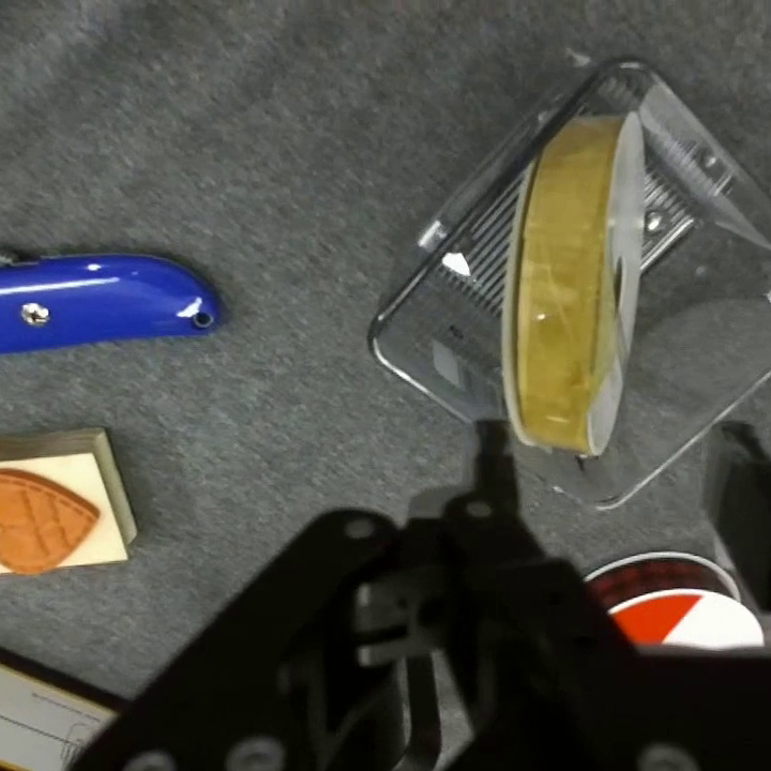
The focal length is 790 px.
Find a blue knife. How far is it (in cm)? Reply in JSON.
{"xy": [4, 303], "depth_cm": 26.6}
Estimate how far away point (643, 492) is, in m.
0.366
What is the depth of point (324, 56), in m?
0.254
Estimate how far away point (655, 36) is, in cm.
26.5
